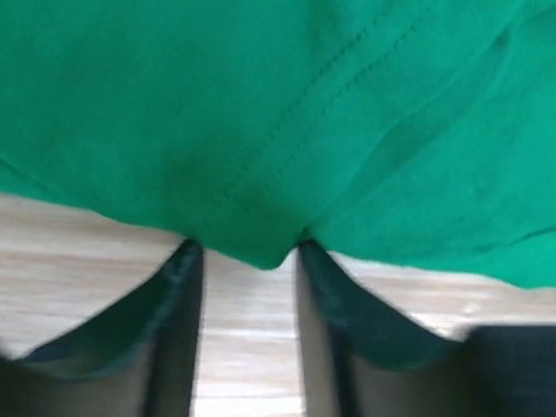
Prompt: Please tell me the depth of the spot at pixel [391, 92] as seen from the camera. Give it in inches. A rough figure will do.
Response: About 5 inches

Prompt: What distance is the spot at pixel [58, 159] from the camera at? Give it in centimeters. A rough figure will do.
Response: About 12 centimeters

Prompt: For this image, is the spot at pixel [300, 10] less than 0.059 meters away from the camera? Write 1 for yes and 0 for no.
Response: 0

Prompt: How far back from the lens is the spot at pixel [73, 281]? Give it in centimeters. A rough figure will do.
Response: About 15 centimeters

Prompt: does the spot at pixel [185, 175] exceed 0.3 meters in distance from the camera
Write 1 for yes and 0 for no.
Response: 0

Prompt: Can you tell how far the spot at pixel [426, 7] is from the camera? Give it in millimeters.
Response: About 118 millimeters

